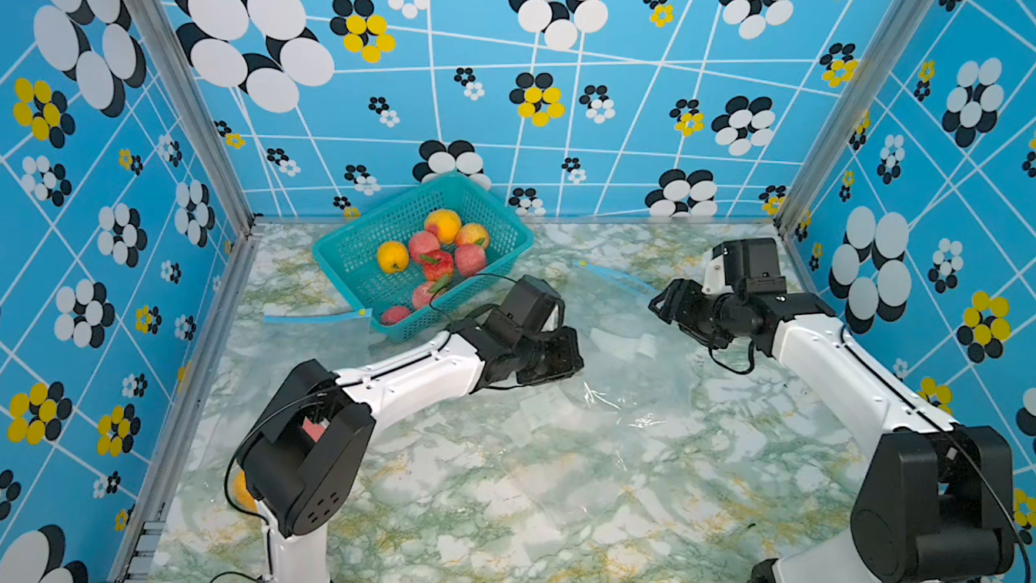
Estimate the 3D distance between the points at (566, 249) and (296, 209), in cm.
60.0
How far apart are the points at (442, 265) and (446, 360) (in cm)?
48.6
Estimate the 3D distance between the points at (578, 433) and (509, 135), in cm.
57.1
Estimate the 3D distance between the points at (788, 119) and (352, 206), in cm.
89.7
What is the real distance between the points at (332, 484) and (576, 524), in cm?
48.5
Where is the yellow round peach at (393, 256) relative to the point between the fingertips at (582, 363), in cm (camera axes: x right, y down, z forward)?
-32.6, -17.3, 22.6
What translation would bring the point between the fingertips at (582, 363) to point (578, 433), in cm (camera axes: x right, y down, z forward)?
0.1, 11.9, 4.3
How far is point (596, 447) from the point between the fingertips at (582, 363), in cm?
14.5
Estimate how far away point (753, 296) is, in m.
0.692
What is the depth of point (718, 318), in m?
0.763
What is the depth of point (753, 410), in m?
0.948
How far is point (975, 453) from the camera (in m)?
0.440
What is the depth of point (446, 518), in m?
0.845
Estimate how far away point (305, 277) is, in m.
1.136
